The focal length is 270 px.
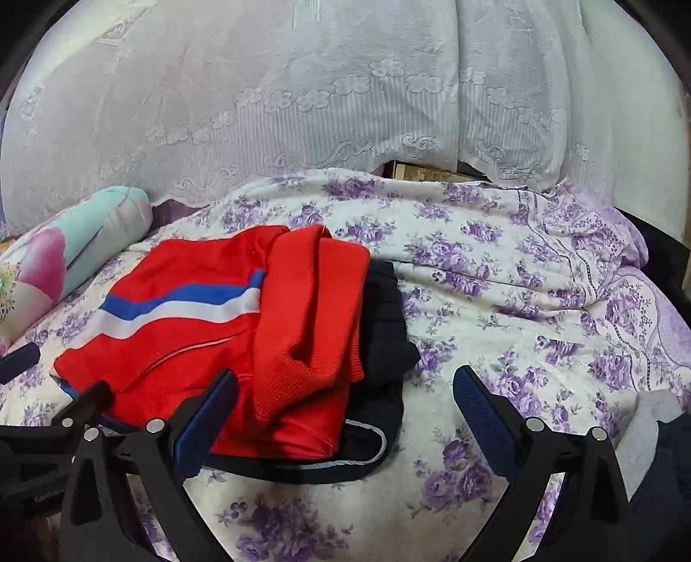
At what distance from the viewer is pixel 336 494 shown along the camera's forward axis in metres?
0.113

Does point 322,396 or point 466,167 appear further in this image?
point 466,167

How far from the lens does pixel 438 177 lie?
384 millimetres

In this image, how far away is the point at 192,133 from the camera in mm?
365

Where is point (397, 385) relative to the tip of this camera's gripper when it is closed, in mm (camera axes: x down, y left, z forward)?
(23, -31, 34)

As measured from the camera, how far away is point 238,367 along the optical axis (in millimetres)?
132

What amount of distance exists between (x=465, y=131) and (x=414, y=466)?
1.415 feet

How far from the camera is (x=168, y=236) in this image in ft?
1.257

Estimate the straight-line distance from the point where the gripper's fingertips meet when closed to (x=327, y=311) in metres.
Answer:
0.032

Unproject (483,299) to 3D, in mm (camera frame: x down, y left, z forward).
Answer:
(5, -141, 250)

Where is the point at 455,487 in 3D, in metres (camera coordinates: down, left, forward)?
(0.107, -0.060, 0.110)

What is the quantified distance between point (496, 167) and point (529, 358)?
328 millimetres

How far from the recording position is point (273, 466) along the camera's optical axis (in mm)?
119

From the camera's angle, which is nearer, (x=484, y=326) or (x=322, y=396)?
(x=322, y=396)

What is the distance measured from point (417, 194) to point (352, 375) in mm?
284

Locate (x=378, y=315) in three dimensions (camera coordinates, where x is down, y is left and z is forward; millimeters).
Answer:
(14, -20, 172)

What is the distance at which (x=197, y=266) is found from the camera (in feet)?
0.628

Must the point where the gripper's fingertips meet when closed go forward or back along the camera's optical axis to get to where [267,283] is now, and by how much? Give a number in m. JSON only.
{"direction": "forward", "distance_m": 0.037}

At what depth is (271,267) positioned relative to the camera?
0.171m

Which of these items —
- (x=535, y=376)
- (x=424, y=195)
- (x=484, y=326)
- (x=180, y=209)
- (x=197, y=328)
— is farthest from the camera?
(x=180, y=209)

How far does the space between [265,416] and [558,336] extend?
0.268 m

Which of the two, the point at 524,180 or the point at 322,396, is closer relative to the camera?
the point at 322,396

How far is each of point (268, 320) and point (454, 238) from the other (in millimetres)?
245

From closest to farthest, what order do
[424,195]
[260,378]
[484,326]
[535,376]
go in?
[260,378] < [535,376] < [484,326] < [424,195]

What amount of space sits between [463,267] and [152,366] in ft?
0.951

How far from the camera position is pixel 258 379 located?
4.50 inches

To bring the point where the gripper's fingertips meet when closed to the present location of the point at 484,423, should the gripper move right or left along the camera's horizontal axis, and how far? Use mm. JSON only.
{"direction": "right", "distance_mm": 48}
